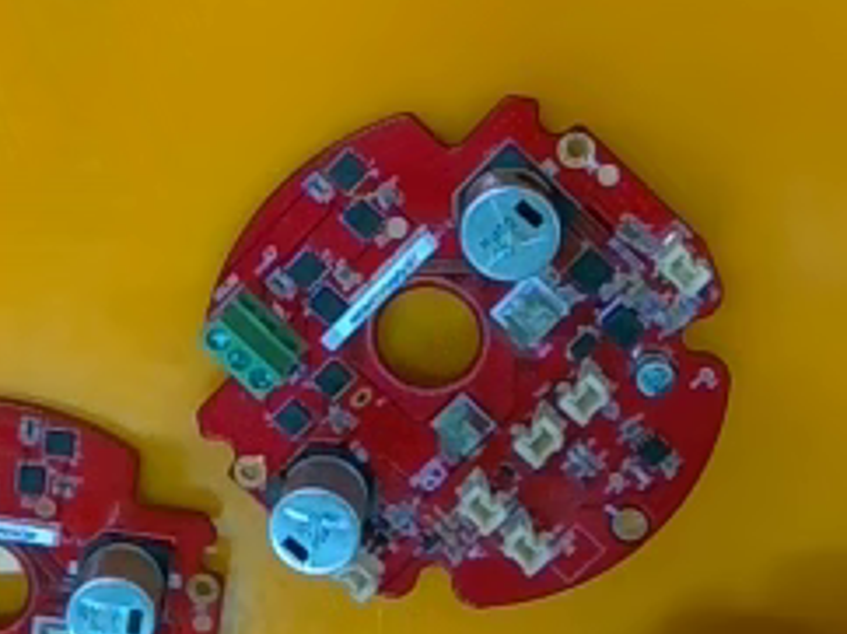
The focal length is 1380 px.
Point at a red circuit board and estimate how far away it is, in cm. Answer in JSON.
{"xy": [621, 281], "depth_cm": 23.8}
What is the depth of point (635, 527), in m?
0.247
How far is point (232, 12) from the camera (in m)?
0.235
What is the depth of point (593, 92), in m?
0.238
